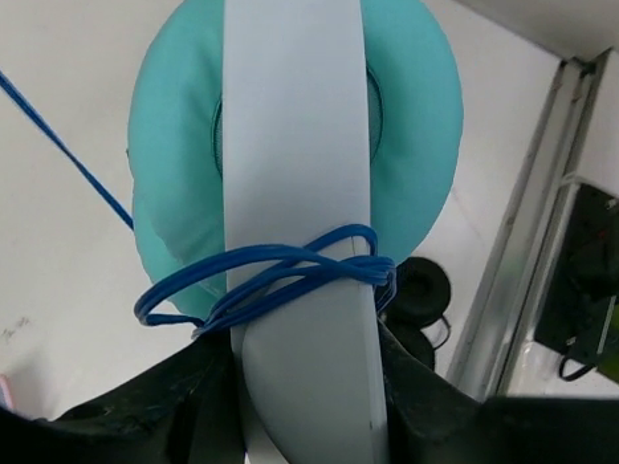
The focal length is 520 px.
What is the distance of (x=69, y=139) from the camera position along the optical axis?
0.516 m

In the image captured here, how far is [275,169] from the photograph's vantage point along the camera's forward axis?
0.338ft

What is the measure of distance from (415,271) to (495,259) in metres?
0.119

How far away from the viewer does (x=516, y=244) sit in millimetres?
570

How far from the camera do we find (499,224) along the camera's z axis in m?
0.572

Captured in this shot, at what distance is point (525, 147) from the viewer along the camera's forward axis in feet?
1.985

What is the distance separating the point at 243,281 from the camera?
0.337 ft

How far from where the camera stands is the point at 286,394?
9.8 centimetres

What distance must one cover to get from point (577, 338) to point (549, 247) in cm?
10.3

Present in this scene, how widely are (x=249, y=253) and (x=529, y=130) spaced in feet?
1.948

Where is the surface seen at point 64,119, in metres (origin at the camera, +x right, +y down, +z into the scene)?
(-0.239, -0.109, 0.520)

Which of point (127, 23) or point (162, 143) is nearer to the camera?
point (162, 143)

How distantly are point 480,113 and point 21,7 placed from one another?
0.501 metres

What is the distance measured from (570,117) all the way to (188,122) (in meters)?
0.629

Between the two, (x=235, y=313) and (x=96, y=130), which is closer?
(x=235, y=313)

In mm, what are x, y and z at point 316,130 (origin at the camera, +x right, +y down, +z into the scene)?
(1, -20, 104)

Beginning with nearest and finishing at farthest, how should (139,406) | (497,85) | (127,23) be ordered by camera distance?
(139,406)
(127,23)
(497,85)

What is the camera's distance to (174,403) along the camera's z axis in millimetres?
79

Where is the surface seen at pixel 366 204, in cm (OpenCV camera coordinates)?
(1.1, -0.5, 10.3)

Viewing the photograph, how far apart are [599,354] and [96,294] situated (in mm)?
510

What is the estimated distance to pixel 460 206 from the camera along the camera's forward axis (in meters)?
0.569

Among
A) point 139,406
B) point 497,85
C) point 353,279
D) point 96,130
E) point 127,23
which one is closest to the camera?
point 139,406

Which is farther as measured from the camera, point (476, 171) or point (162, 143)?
point (476, 171)
